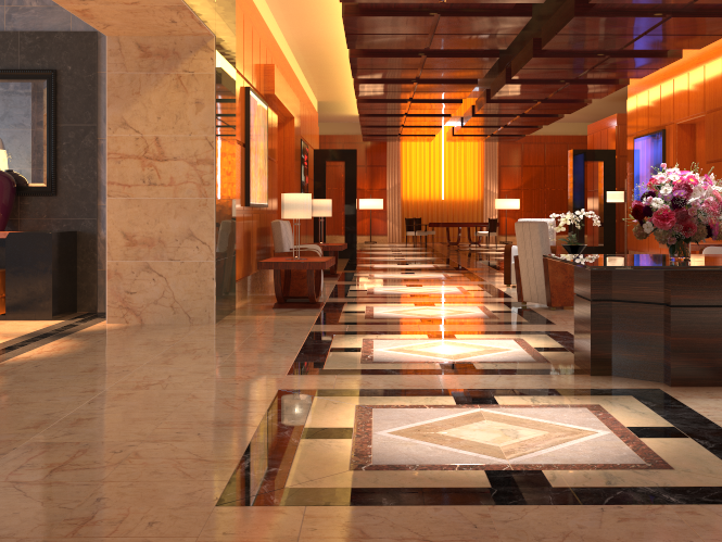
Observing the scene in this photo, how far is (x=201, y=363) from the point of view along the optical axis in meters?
6.86

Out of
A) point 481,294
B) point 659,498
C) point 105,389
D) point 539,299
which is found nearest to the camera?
point 659,498

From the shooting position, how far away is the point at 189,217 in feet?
30.1

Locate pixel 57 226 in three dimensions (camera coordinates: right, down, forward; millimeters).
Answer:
(-3216, -476, 10263)

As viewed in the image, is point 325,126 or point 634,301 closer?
point 634,301

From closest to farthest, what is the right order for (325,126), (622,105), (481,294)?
(481,294) → (622,105) → (325,126)

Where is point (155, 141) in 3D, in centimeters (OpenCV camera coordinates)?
(-195, -123, 914)

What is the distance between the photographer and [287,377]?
6.26m

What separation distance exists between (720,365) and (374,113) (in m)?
16.3

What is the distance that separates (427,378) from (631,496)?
8.66ft

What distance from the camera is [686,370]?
5847mm

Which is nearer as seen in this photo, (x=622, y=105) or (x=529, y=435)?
(x=529, y=435)

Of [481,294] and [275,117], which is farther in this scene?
[275,117]

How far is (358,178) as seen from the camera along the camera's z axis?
1313 inches

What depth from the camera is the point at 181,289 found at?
30.3 feet

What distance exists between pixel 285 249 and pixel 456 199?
865 inches

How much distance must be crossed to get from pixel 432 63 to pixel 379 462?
10.8m

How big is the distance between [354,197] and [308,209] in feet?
37.0

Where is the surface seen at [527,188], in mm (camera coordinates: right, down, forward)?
(5795, -2879, 33315)

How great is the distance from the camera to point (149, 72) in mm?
9107

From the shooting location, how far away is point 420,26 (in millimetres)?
11335

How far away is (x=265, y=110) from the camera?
13.2 metres

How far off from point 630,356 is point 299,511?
10.9 ft
